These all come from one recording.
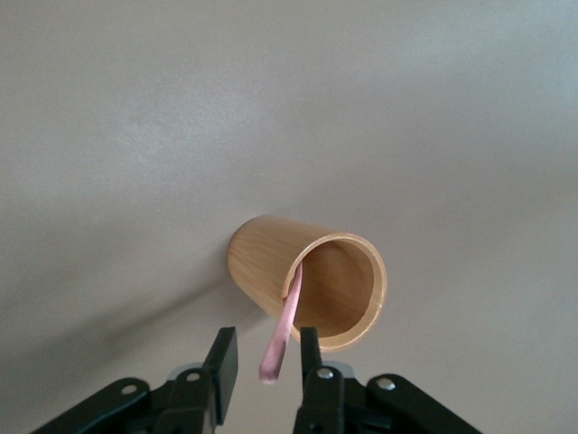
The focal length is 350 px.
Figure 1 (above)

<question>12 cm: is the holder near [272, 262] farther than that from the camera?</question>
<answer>Yes.</answer>
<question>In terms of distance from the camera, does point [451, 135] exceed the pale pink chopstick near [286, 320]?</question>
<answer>Yes.</answer>
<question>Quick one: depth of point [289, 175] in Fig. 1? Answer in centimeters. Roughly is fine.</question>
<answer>Approx. 34 cm.</answer>
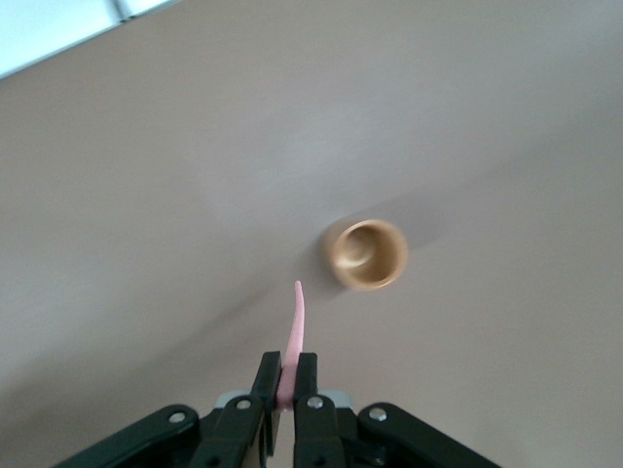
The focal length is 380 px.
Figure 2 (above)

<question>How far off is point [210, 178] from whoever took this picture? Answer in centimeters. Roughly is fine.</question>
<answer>Approx. 53 cm.</answer>
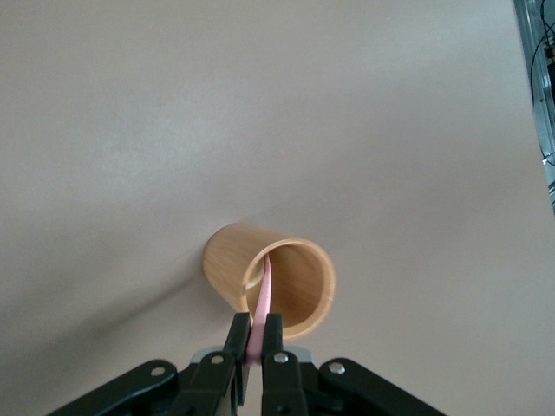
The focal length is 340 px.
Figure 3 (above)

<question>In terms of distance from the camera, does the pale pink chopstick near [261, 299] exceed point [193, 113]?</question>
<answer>No.</answer>
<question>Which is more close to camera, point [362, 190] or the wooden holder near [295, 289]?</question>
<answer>The wooden holder near [295, 289].</answer>
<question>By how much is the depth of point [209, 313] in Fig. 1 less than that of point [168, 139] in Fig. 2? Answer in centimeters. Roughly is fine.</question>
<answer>20 cm.</answer>
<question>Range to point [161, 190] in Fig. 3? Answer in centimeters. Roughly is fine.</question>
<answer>Approx. 33 cm.</answer>
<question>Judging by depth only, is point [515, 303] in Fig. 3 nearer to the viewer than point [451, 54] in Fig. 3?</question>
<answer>No.</answer>
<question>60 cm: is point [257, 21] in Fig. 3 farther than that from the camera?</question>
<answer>No.</answer>
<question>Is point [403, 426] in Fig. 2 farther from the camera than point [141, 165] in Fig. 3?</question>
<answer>No.</answer>
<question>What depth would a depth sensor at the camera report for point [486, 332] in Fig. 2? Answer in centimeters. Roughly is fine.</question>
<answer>Approx. 59 cm.</answer>
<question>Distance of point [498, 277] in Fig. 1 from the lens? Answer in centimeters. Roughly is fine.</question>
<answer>Approx. 50 cm.</answer>
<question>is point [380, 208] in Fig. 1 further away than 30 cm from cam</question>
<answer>Yes.</answer>
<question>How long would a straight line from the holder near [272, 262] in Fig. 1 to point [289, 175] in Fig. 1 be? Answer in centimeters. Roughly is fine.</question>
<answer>Approx. 13 cm.</answer>
